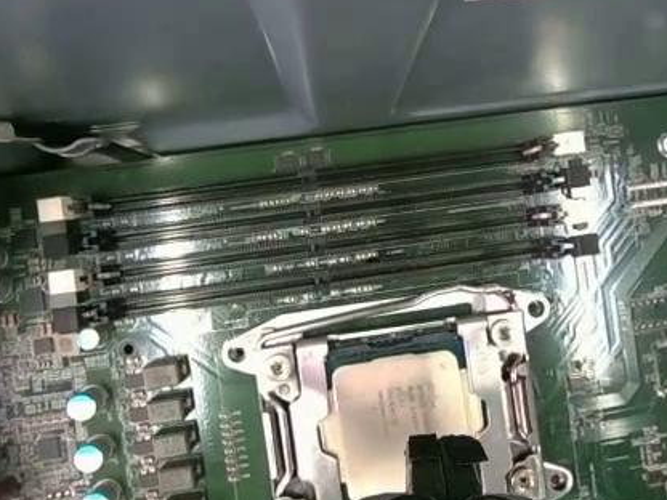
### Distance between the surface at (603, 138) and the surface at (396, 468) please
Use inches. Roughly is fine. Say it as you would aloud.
Five inches.

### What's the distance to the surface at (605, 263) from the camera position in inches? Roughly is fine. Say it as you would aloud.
Eight inches.

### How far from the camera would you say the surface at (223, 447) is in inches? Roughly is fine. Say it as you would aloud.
Eight inches.

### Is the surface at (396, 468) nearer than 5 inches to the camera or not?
No.

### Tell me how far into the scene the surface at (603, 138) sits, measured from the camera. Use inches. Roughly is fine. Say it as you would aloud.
Eight inches.

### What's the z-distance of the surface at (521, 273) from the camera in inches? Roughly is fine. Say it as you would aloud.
Eight inches.

